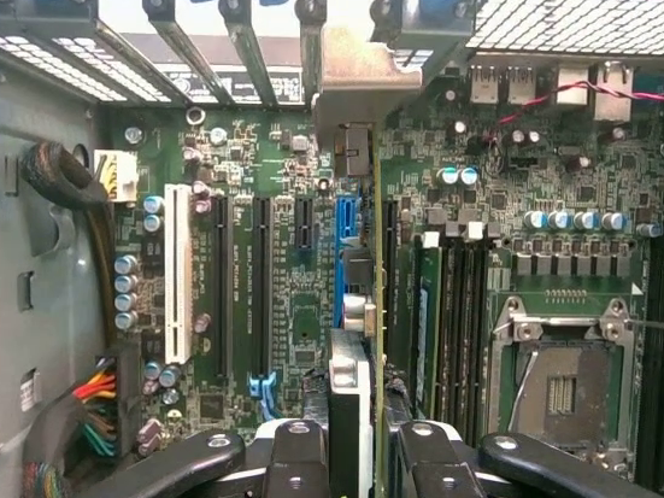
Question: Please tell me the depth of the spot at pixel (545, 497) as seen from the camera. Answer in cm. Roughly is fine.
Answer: 9cm

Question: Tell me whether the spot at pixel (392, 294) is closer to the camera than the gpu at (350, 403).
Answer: Nope

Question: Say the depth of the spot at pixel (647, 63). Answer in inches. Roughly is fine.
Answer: 8in

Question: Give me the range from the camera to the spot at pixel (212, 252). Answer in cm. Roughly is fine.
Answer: 23cm

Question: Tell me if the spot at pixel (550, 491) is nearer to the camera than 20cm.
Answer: Yep

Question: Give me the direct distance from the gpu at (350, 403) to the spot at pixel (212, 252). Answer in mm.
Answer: 133mm

